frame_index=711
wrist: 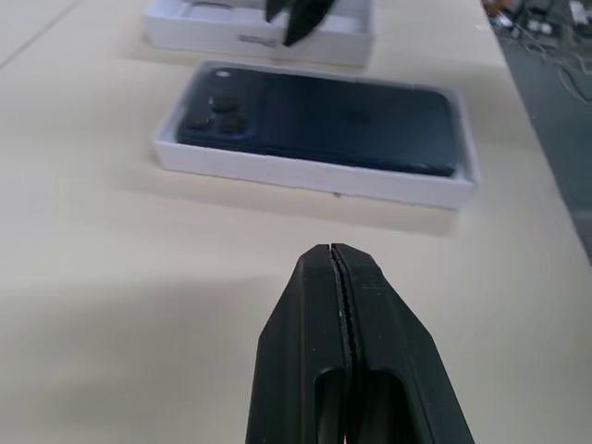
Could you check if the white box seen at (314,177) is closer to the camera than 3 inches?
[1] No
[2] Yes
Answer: 1
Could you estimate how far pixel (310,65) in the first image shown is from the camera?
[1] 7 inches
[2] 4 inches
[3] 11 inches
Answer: 3
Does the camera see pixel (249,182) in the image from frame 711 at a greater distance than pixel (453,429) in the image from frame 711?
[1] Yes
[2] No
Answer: 1
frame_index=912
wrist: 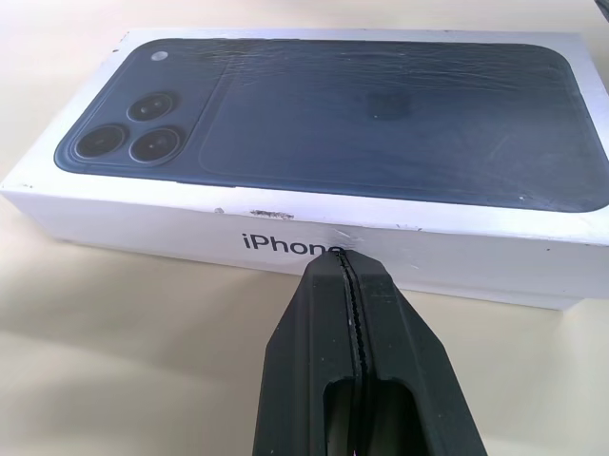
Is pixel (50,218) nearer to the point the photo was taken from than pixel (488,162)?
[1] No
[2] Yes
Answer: 1
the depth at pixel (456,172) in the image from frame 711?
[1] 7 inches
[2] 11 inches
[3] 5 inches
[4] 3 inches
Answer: 1
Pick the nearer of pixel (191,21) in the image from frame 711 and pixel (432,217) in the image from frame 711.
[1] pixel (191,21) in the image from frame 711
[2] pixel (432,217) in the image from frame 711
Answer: 2
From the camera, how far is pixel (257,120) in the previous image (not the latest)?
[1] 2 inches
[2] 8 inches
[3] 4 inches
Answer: 2
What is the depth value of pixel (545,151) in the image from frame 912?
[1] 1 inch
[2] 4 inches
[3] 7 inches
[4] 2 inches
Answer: 2
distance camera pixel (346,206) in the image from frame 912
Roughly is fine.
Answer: 4 inches.
